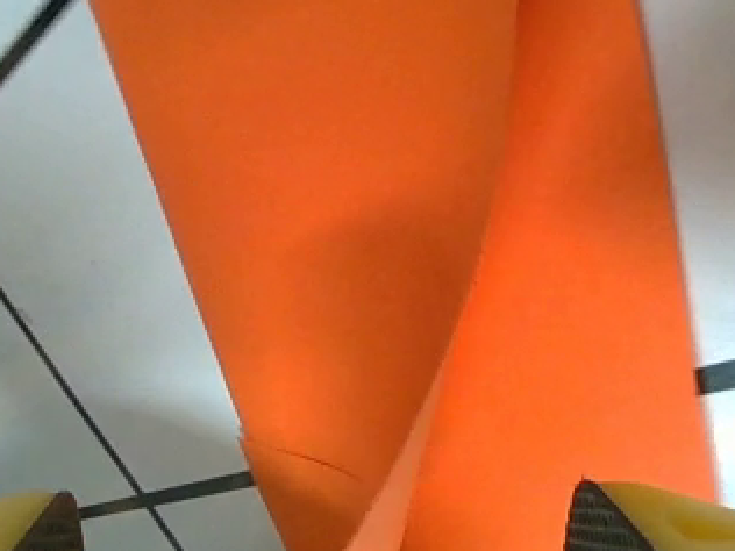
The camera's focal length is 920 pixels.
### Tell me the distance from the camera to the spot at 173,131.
15.7 centimetres

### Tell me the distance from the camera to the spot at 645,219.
11.8 centimetres

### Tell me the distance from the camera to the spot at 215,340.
18.2 centimetres

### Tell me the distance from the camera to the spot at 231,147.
15.2 centimetres

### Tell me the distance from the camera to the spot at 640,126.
11.2 centimetres

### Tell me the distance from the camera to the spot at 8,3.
16.6 centimetres

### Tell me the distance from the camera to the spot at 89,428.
23.3 centimetres

